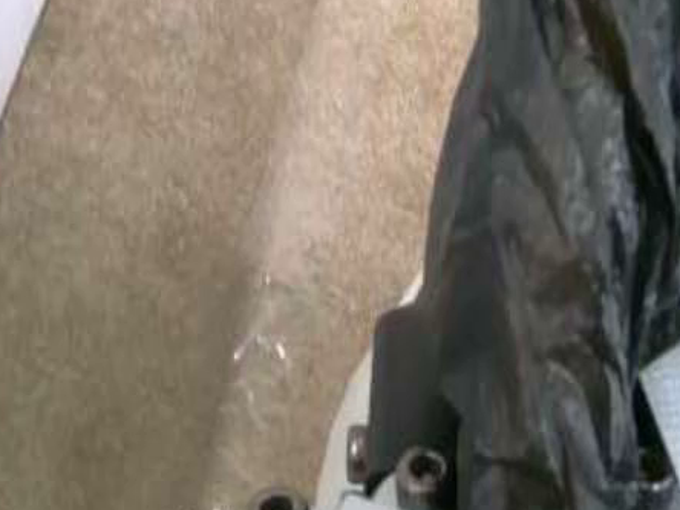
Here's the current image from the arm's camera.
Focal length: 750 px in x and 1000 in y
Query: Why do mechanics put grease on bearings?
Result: Grease reduces friction and wear between the moving parts.
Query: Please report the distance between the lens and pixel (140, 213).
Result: The image puts pixel (140, 213) at a depth of 0.422 m.
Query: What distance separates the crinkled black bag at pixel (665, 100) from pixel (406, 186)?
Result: Measured in 3D, the distance from the crinkled black bag at pixel (665, 100) to pixel (406, 186) is 0.365 m.
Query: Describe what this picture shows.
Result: Crinkled black material that looks like plastic fills the right side, above some dark metal hardware, with a beige speckled surface and a few shiny glints to the left.
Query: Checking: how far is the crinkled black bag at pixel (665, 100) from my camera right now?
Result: The camera sees the crinkled black bag at pixel (665, 100) at a depth of 0.094 m.
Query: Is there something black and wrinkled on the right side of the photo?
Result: Yes, there is.
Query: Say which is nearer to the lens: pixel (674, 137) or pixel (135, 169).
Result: The nearer to the camera, of pixel (674, 137) and pixel (135, 169), is pixel (674, 137).
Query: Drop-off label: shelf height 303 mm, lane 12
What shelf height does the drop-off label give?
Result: The label gives a shelf height of 303 mm.
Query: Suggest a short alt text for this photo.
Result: Crinkled black material over a beige surface
